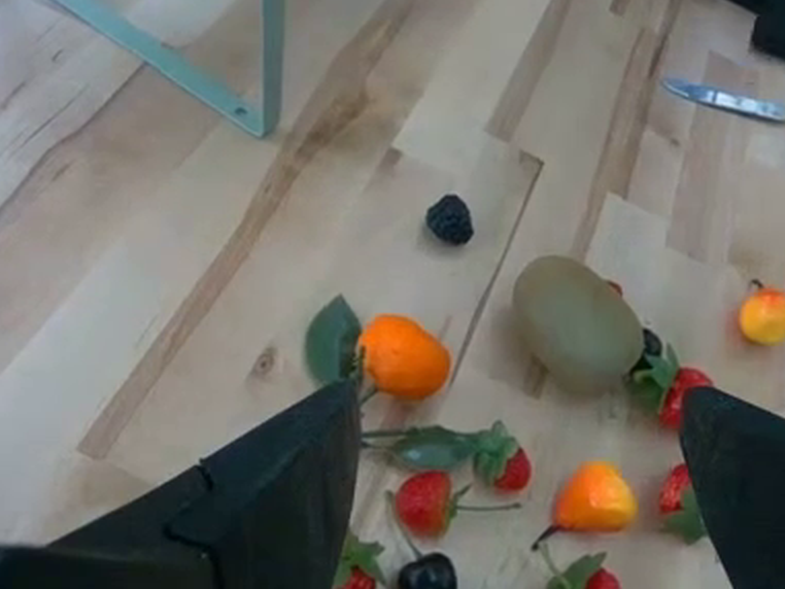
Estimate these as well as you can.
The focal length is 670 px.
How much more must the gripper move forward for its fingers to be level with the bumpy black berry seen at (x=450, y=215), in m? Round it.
about 0.25 meters
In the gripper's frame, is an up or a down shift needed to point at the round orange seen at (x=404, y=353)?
down
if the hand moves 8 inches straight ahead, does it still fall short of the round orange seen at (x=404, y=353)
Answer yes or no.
no
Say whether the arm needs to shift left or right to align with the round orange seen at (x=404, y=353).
left
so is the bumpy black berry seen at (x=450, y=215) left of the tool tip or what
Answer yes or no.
yes
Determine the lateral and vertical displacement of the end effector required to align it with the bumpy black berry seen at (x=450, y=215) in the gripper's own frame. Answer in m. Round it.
left by 0.02 meters, down by 0.03 meters
